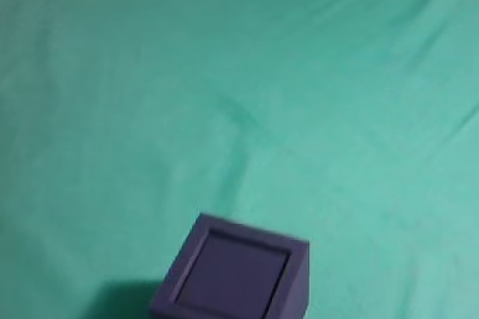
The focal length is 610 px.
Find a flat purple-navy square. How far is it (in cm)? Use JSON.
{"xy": [230, 280], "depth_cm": 38.4}
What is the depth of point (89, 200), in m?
0.526
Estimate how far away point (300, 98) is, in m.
0.609
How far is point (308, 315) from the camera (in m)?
0.460
